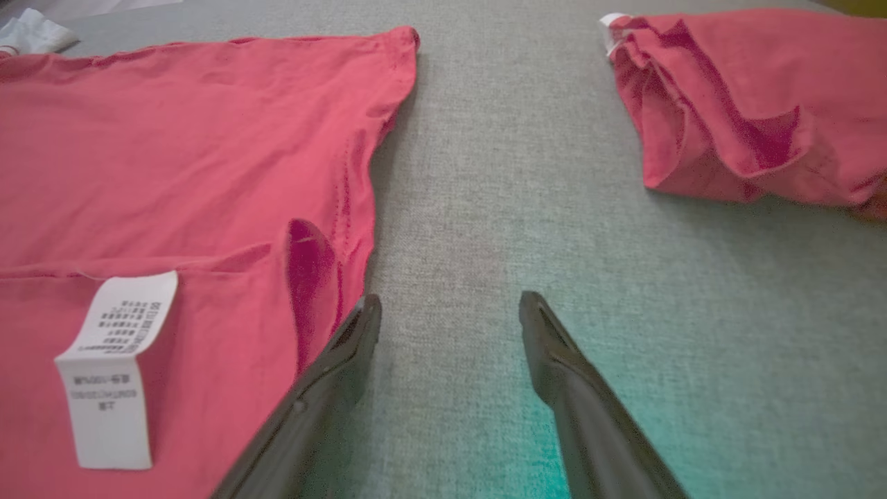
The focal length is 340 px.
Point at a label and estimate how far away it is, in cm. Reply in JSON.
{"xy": [111, 367], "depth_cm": 9.5}
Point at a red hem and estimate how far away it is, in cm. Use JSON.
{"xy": [208, 265], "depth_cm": 11.7}
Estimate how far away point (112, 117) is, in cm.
16.8
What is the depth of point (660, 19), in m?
0.136
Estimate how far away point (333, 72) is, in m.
0.175
